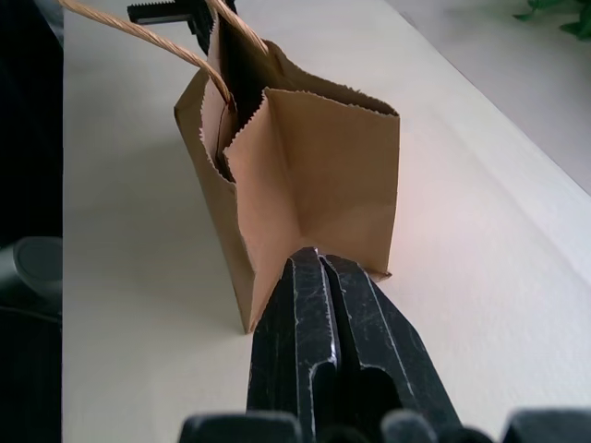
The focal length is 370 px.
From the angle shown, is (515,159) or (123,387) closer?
(123,387)

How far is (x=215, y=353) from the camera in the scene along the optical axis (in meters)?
0.199

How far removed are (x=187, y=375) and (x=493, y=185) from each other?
0.762ft

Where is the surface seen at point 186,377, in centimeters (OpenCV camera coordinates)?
(-5.5, 8.3, 19.4)

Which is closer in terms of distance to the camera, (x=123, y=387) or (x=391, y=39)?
(x=123, y=387)

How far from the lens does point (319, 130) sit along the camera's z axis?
0.150 meters

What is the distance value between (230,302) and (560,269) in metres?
0.198

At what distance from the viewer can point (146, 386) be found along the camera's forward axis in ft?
0.633

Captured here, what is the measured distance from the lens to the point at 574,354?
18.8cm

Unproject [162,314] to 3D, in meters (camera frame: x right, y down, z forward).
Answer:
(-0.075, 0.055, 0.214)

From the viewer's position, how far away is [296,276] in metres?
0.076

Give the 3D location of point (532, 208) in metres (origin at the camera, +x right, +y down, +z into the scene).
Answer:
(0.162, -0.009, 0.241)

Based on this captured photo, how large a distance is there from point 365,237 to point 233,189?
0.089 m

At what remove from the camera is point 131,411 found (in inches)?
7.33

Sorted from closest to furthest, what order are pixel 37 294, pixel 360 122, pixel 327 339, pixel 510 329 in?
pixel 327 339 → pixel 360 122 → pixel 510 329 → pixel 37 294

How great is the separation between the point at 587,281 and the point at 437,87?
0.189 m

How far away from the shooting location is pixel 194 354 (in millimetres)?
200

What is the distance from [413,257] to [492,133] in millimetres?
133

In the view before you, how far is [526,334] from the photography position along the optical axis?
7.70 inches

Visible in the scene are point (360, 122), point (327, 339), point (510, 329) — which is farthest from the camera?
point (510, 329)

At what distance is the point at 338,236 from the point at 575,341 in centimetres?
13.8

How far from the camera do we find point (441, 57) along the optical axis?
34.1cm

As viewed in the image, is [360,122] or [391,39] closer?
[360,122]
